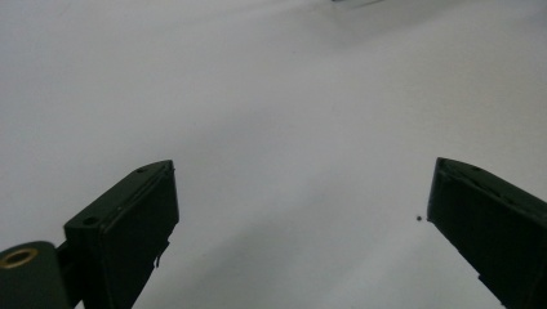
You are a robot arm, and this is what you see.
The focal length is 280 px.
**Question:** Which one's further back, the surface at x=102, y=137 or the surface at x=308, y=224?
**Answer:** the surface at x=102, y=137

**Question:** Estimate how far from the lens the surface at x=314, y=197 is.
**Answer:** about 15.9 cm

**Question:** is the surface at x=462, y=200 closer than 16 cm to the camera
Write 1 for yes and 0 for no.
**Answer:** 1

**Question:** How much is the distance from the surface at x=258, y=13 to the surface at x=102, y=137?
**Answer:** about 18.8 cm

